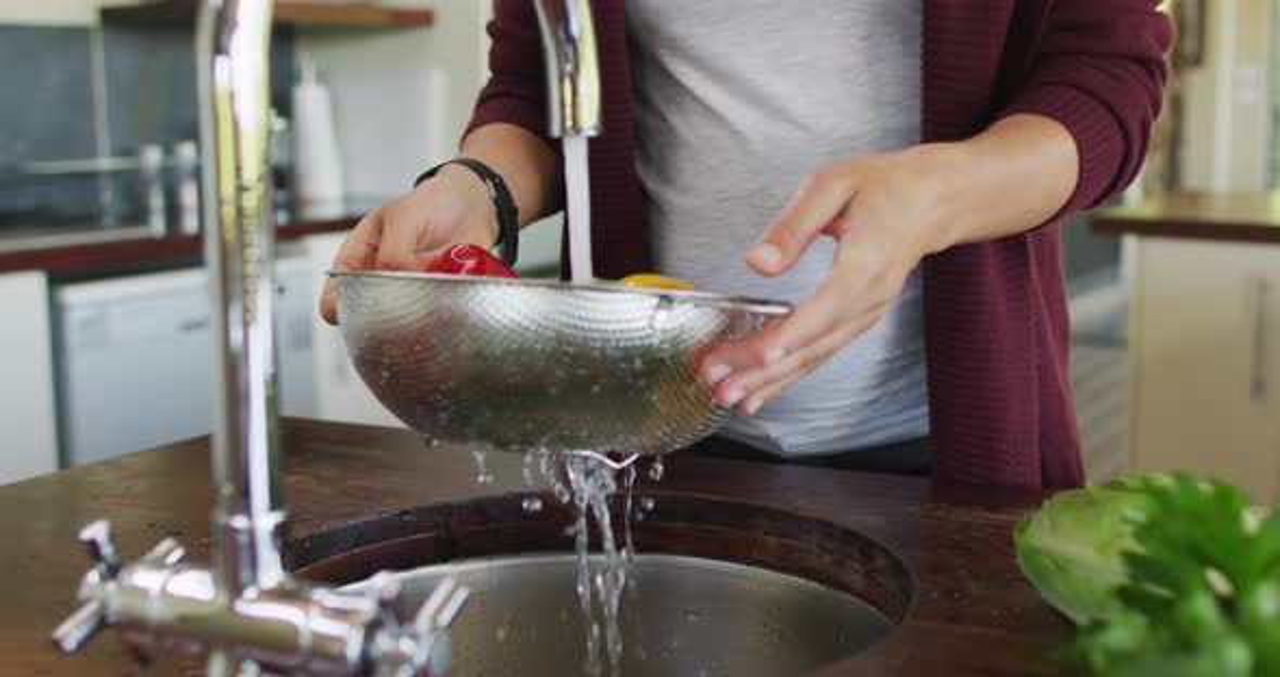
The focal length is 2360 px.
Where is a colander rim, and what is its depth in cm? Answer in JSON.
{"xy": [586, 287], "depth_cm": 117.1}
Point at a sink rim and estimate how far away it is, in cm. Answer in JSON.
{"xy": [654, 539], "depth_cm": 149.7}
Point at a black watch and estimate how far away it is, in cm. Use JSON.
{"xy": [497, 205], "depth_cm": 157.3}
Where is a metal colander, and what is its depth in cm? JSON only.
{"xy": [541, 359], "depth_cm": 119.8}
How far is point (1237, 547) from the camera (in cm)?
97.5
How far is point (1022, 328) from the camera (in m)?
1.617
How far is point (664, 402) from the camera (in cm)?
122.1
